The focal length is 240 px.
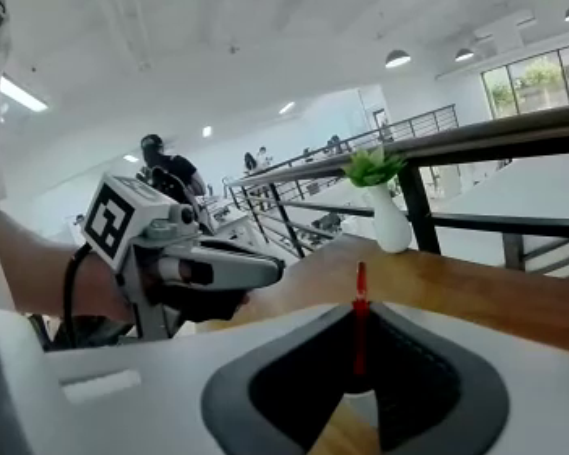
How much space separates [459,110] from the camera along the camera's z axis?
5.52 m

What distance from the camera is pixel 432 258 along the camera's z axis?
21.95 inches

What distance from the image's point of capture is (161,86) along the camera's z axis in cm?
421.2

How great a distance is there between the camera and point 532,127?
259 mm

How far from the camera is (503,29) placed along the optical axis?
9.818 ft

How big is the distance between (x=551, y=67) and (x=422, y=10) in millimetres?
4095

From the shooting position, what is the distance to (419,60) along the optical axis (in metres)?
5.09

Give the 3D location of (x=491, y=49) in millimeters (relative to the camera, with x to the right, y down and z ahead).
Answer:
(5290, -4746, 3805)

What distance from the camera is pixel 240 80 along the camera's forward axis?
178.51 inches

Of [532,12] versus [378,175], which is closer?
[378,175]

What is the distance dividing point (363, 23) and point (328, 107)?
2276 millimetres

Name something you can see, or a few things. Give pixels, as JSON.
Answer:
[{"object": "pale cup", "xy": [359, 392]}, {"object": "thin red stick", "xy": [359, 326]}]

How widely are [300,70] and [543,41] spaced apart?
6.33m

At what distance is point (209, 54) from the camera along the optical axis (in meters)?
4.18

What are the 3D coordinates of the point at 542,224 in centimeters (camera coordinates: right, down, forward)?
(53.1, 1.9, 33.3)

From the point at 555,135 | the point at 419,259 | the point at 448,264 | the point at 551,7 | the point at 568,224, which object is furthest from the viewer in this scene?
the point at 551,7

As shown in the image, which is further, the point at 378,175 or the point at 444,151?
the point at 378,175

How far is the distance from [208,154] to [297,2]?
12.554 feet
